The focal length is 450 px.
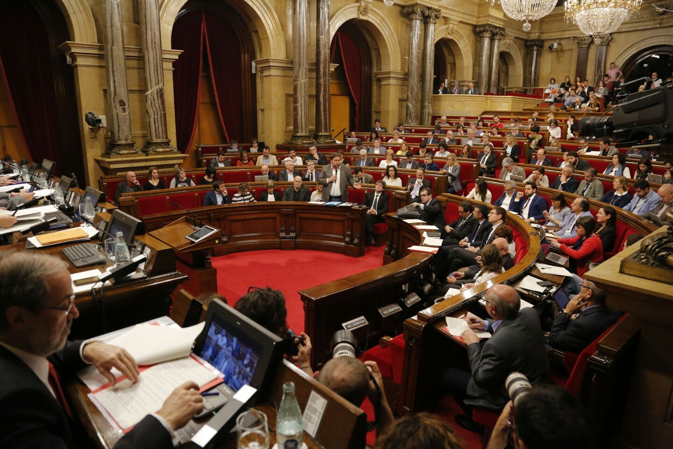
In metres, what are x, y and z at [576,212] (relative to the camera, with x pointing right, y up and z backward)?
(2.79, 0.14, -5.27)

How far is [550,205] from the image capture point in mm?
6531

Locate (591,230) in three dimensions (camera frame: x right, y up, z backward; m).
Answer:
(2.56, -0.06, -4.55)

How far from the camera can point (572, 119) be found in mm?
12203

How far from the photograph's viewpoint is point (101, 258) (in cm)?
264

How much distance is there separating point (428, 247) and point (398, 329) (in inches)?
42.5

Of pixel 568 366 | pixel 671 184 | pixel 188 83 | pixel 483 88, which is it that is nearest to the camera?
pixel 568 366

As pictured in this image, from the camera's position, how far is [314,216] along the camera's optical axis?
21.8 feet

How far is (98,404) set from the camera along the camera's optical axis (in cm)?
137

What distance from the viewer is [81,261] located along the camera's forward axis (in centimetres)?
261

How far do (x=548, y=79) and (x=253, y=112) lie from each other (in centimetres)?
1485

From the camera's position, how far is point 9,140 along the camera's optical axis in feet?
30.0

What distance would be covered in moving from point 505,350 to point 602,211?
315cm

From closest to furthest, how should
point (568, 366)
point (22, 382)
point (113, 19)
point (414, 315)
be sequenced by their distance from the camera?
1. point (22, 382)
2. point (568, 366)
3. point (414, 315)
4. point (113, 19)

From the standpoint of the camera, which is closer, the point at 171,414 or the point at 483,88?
the point at 171,414

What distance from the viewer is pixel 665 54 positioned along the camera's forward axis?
17016 millimetres

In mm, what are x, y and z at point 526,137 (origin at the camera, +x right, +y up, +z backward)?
(4454, 2038, -10633)

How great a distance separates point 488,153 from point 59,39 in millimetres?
8730

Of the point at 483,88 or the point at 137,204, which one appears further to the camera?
the point at 483,88

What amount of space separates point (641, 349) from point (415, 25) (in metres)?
13.8

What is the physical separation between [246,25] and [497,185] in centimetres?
778

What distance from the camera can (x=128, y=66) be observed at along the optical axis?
8672 mm

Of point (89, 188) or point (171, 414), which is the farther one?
point (89, 188)
